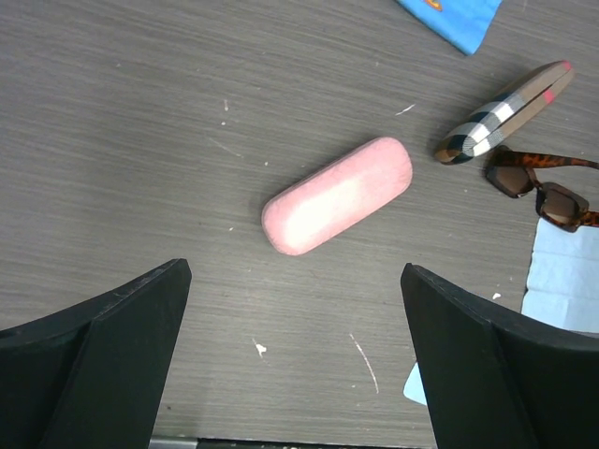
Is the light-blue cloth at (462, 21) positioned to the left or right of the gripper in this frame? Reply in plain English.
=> Relative to the end effector, the light-blue cloth at (462, 21) falls on the right.
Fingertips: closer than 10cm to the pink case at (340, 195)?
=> no
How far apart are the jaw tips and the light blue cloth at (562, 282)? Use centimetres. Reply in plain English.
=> The gap from the gripper tips to the light blue cloth at (562, 282) is around 44.4cm.
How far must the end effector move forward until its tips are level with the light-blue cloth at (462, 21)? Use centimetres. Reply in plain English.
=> The light-blue cloth at (462, 21) lies ahead of the gripper tips, along the gripper axis, by 33.1cm.
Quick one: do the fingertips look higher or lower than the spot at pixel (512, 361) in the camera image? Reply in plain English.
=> In the camera image, the fingertips appear higher than the spot at pixel (512, 361).
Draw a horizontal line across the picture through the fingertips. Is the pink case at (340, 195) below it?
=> No.
